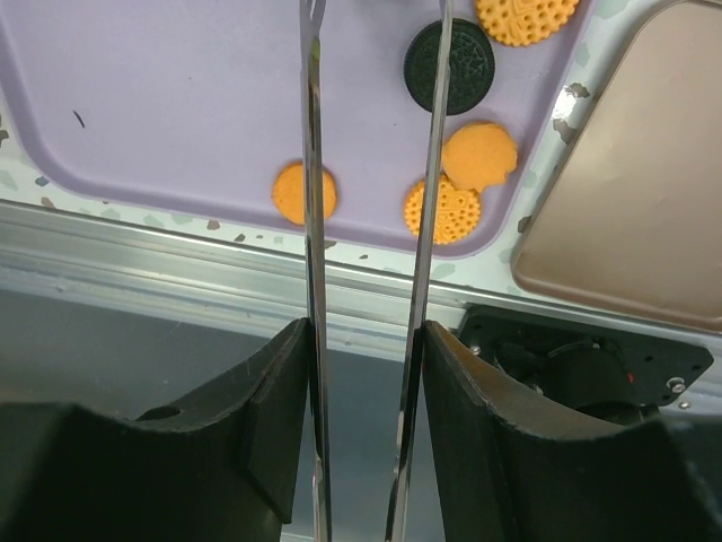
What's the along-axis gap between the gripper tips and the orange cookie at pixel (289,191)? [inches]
5.5 in in the pointing direction.

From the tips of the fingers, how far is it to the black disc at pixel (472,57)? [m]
My estimate: 0.154 m.

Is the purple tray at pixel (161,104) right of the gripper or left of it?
left

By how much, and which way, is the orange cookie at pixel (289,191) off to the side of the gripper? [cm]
5.0 cm left, more or less.

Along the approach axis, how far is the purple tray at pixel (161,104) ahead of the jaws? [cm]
16.2 cm more.

